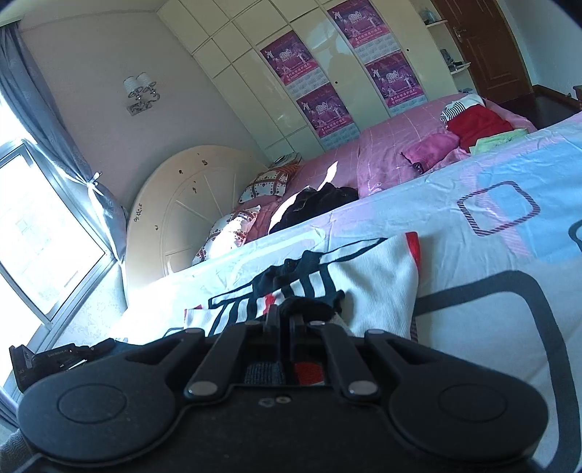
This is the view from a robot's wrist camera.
Guess how far the point at (302, 25) is from the lens.
A. 5.9 feet
B. 2.7 feet
Answer: A. 5.9 feet
What's the camera depth reading for the point at (238, 185)?
A. 7.1 feet
B. 15.3 feet
C. 10.4 feet
D. 22.6 feet
Answer: A. 7.1 feet
what's the real distance the point at (302, 25) to the point at (238, 185)
A. 5.2 feet
B. 3.4 feet
Answer: A. 5.2 feet
I need to know: is the point at (109, 104) nearer the camera than the point at (192, 111) is?
A. Yes
B. No
Answer: A. Yes
Please report the distance between the lens and the point at (234, 146).
A. 7.8 feet
B. 11.0 feet
Answer: A. 7.8 feet
Which of these two is further from the camera: the point at (150, 269), the point at (297, 159)?
A. the point at (150, 269)
B. the point at (297, 159)
Answer: B. the point at (297, 159)
